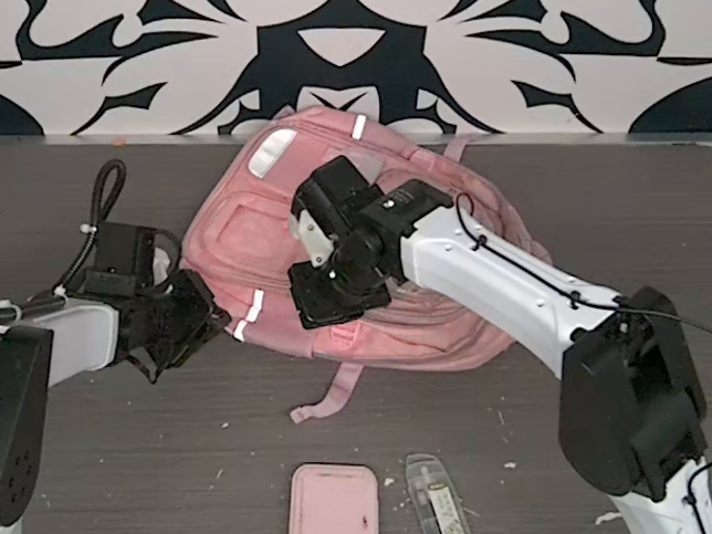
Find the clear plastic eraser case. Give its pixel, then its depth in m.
(435, 495), 0.884 m
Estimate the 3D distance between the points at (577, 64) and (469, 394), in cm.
53.2
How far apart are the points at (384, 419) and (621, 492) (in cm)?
38.8
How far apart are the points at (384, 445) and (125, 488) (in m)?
0.289
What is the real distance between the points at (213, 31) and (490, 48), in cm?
38.6
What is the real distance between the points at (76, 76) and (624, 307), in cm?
86.6
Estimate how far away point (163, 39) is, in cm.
113.9
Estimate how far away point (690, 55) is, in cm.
118.0
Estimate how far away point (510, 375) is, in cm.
100.4
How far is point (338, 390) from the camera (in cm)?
97.5
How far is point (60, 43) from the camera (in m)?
1.147
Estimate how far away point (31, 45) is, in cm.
116.0
